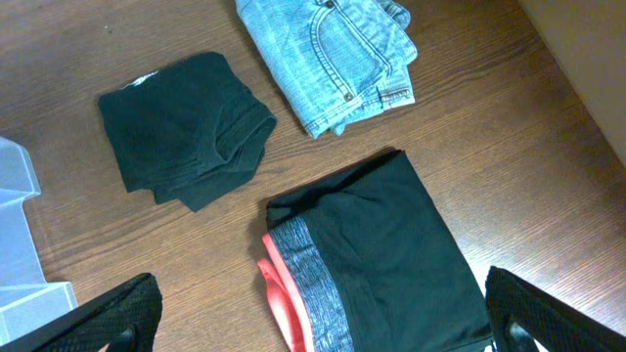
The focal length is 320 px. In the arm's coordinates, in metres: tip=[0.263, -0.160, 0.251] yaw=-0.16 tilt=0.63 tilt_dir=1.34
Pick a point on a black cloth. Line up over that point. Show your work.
Black cloth: at (190, 125)
Going straight down, the gripper lands at: (298, 254)
Error right in the image ≈ -0.117 m
Error up in the image ≈ 0.131 m
Image right, in the arm's axes = (cos(yaw), sin(yaw)) = (cos(-0.16), sin(-0.16)) = (0.987, -0.159)
Image up, in the arm's axes = (-sin(yaw), cos(yaw)) = (0.159, 0.987)
Move = error right × image right + error up × image up = -0.117 × (0.987, -0.159) + 0.131 × (0.159, 0.987) = (-0.095, 0.148) m
Goal = tip + move = (0.263, -0.160) + (-0.095, 0.148) = (0.168, -0.012) m
Distance to move = √((-0.095)² + 0.148²) = 0.176 m
Lined up before moving (within 0.02 m)? 0.176 ≥ 0.02, so no
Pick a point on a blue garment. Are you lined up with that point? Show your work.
Blue garment: at (337, 49)
Going straight down, the gripper lands at: (298, 254)
Error right in the image ≈ 0.039 m
Error up in the image ≈ 0.222 m
Image right, in the arm's axes = (cos(yaw), sin(yaw)) = (cos(-0.16), sin(-0.16)) = (0.987, -0.159)
Image up, in the arm's axes = (-sin(yaw), cos(yaw)) = (0.159, 0.987)
Move = error right × image right + error up × image up = 0.039 × (0.987, -0.159) + 0.222 × (0.159, 0.987) = (0.074, 0.213) m
Goal = tip + move = (0.263, -0.160) + (0.074, 0.213) = (0.337, 0.053) m
Distance to move = √(0.074² + 0.213²) = 0.225 m
Lined up (within 0.02 m)? 0.225 ≥ 0.02, so no
